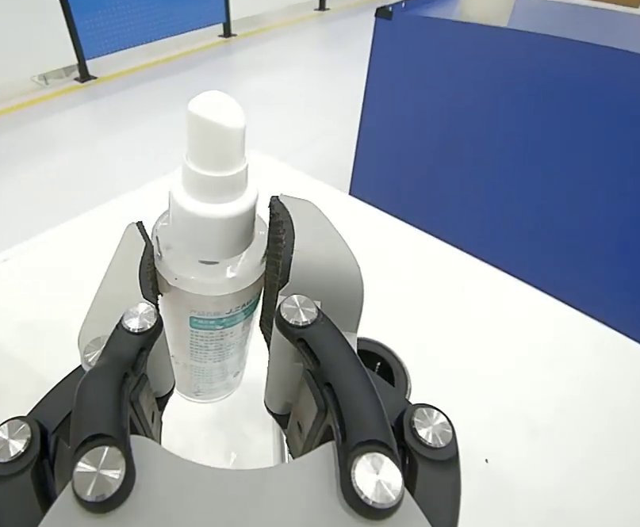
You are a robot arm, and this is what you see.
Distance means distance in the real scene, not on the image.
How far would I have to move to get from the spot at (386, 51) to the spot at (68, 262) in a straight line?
64.7 cm.
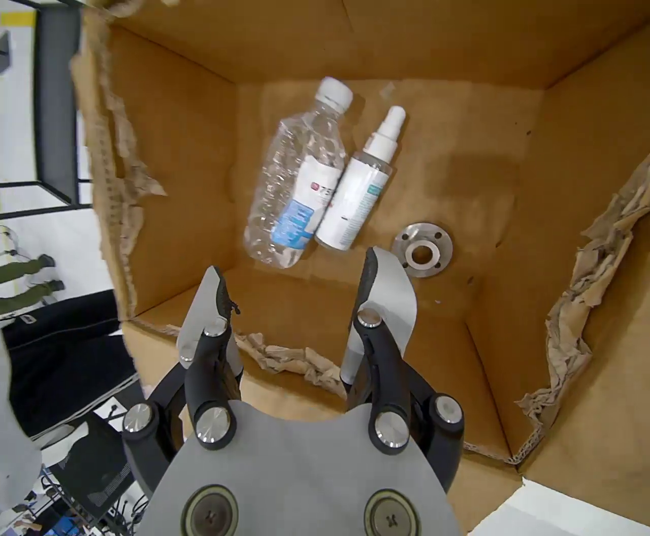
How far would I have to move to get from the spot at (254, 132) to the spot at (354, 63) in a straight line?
13.3 cm.
